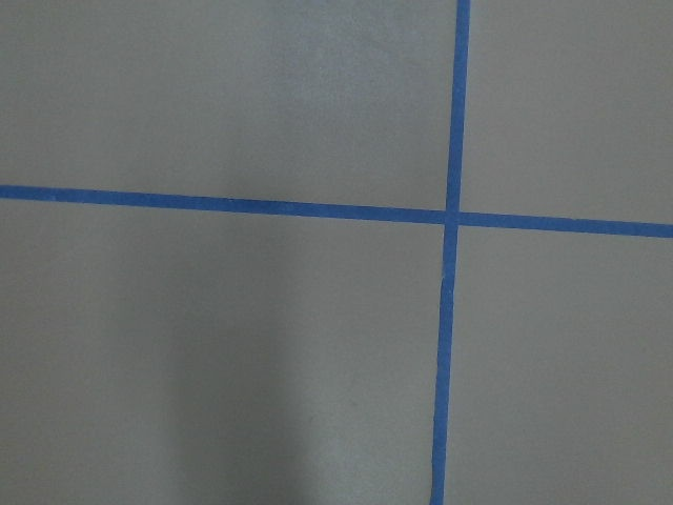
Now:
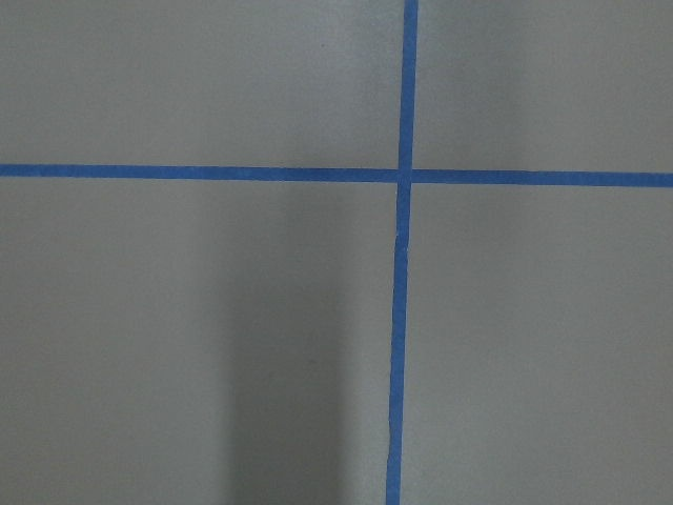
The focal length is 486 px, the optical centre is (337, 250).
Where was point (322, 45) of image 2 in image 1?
[370, 81]
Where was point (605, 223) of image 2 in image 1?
[642, 271]
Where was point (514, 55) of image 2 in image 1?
[561, 103]
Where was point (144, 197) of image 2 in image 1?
[177, 230]
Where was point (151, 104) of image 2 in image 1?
[187, 131]
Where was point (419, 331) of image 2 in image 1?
[463, 374]
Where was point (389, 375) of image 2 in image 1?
[433, 417]
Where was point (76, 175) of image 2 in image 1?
[100, 203]
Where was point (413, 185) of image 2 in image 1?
[461, 228]
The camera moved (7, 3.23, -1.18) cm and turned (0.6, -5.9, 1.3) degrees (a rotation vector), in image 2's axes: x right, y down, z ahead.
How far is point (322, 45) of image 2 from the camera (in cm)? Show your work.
Same point in image 1: (370, 81)
Lens distortion: small
Without the rotation = (370, 81) rotated by (-0.6, 5.9, -1.3) degrees = (417, 83)
Disparity in x = 417 - 322 = 95 px
Pixels from centre = 417 - 337 = 80 px
Depth = (focal length · move right - pixels from centre · move ahead) / disparity = (486 · 7 - 80 · (-1.18)) / 95 = (3402 - (-94.4)) / 95 = 3496.4 / 95 = 36.8 cm
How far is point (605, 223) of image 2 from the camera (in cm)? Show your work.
Same point in image 1: (642, 271)
Lens distortion: small
Without the rotation = (642, 271) rotated by (-0.6, 5.9, -1.3) degrees = (718, 270)
Disparity in x = 718 - 605 = 113 px
Pixels from centre = 718 - 337 = 381 px
Depth = (focal length · move right - pixels from centre · move ahead) / disparity = (486 · 7 - 381 · (-1.18)) / 113 = (3402 - (-449.58)) / 113 = 3851.58 / 113 = 34.1 cm
